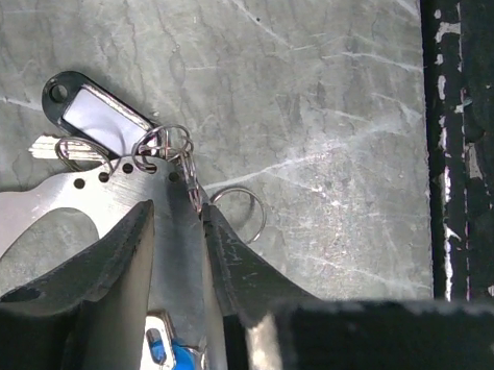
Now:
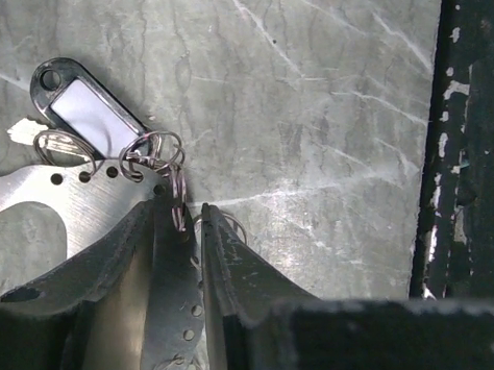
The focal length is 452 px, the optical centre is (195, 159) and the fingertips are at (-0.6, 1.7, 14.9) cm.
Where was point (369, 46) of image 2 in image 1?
[352, 5]
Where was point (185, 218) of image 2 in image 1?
[202, 198]
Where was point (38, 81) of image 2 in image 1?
[47, 96]
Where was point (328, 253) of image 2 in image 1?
[345, 210]
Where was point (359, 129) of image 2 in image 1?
[355, 88]
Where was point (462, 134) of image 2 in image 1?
[460, 74]
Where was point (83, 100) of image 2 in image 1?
[91, 106]
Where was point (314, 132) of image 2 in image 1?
[311, 99]
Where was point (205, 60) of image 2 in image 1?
[196, 51]
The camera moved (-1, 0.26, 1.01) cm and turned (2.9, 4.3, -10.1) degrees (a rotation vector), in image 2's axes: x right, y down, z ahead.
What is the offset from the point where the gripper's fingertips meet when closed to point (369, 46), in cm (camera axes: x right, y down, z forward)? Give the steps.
Same point in image 1: (352, 5)
Lens distortion: small
Without the rotation = (352, 5) rotated by (-2.9, -4.3, 10.1) degrees = (335, 59)
Disparity in x = 335 − 369 = -34 px
Pixels from centre = 335 − 195 = 140 px
Depth = (focal length × move right − pixels from centre × move ahead) ÷ disparity = (452 × (-1) − 140 × 1.01) ÷ (-34) = (-452 − 141.4) ÷ (-34) = -593.4 ÷ (-34) = 17.5 cm
Right of the camera = (x − centre x) × depth ÷ focal length = (369 − 195) × 17.5 ÷ 452 = 6.7 cm
Down from the camera = (y − centre y) × depth ÷ focal length = (46 − 159) × 17.5 ÷ 452 = -4.4 cm
Offset = (right, down, depth) − fingertips = (6.7, -4.4, 17.5) − (-0.6, 1.7, 14.9) = (7.3, -6.1, 2.6) cm
If I closed now, would that point be between the fingertips? no
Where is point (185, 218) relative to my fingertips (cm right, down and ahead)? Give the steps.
Same point in image 1: (202, 198)
Lens distortion: small
Without the rotation = (202, 198) rotated by (-2.9, -4.3, 10.1) degrees = (159, 219)
Disparity in x = 159 − 185 = -26 px
Pixels from centre = 159 − 195 = -36 px
Depth = (focal length × move right − pixels from centre × move ahead) ÷ disparity = (452 × (-1) − (-36) × 1.01) ÷ (-26) = (-452 − (-36.36)) ÷ (-26) = -415.64 ÷ (-26) = 16.0 cm
Right of the camera = (x − centre x) × depth ÷ focal length = (185 − 195) × 16.0 ÷ 452 = -0.4 cm
Down from the camera = (y − centre y) × depth ÷ focal length = (218 − 159) × 16.0 ÷ 452 = 2.1 cm
Offset = (right, down, depth) − fingertips = (-0.4, 2.1, 16.0) − (-0.6, 1.7, 14.9) = (0.2, 0.4, 1.1) cm
If I closed now, would that point be between the fingertips? maybe
